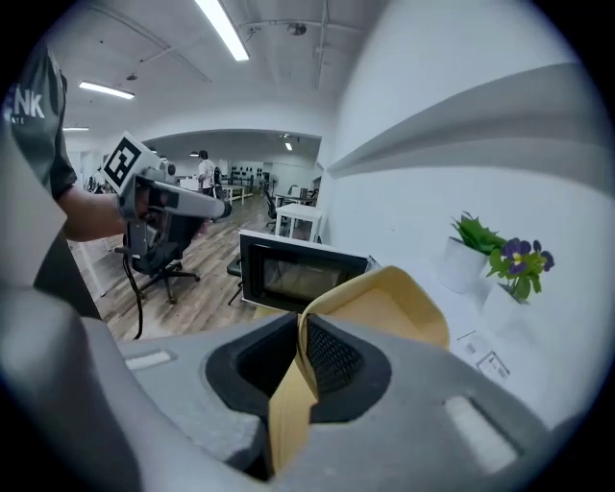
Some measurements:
### Depth estimate for point [269, 111], please. [centimetres] Leave out the unit.
224

### Which is further into the scene, point [348, 135] or point [199, 270]?
point [199, 270]

### What's the distance from my viewpoint to point [234, 309] (centimetres)? Leave out the unit.
125

### Is point [337, 278] less than 90 centimeters out from the lens?
yes

### Taking depth into account, what's the distance between point [234, 309] and point [269, 111] (centimetres)? Leave out the unit.
336

### Tell me how far into the scene point [231, 321] sits, measured from the camera. [centimetres] Leave out the unit.
112

